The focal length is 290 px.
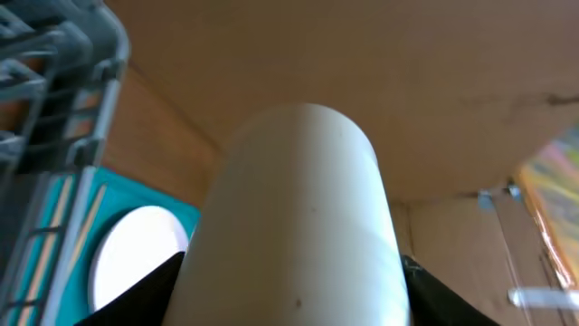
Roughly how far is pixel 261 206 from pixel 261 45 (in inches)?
15.60

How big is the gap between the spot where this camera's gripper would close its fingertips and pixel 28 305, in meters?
0.244

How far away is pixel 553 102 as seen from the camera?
0.548m

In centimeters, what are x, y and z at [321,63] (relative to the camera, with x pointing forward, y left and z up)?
(45.5, -4.8, 15.5)

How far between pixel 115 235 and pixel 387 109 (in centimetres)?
48.9

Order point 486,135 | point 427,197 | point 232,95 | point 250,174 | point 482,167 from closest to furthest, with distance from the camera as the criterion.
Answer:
point 250,174 < point 232,95 < point 486,135 < point 482,167 < point 427,197

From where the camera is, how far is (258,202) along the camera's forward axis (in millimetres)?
77

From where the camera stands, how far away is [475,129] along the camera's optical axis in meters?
0.630

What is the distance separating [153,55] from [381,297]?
482 millimetres

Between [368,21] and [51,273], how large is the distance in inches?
16.75

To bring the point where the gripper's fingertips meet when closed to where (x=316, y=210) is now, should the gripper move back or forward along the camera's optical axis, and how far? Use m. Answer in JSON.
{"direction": "back", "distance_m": 0.020}

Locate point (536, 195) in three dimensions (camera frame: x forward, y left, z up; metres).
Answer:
(1.006, -0.853, -0.108)

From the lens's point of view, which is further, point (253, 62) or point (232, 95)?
point (232, 95)

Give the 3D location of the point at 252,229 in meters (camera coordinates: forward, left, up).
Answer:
(0.071, 0.009, -0.016)

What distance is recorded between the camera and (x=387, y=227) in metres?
0.086

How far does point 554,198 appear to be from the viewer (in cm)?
98.6

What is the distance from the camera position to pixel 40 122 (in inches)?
11.39

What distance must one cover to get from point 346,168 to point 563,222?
125.6 centimetres

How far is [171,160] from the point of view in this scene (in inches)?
20.40

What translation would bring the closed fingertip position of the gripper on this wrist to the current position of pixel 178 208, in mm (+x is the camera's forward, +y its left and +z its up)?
(412, 193, -43)

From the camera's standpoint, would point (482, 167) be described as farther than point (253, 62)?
Yes

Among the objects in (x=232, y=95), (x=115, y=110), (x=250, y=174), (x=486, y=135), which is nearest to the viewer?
(x=250, y=174)

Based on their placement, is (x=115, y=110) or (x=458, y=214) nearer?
(x=115, y=110)

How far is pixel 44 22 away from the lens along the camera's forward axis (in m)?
0.290

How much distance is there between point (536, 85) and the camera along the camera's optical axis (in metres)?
0.504

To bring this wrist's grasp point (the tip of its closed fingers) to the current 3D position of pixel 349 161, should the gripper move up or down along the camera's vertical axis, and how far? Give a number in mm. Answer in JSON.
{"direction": "up", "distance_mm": 34}

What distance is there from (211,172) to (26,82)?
381 mm
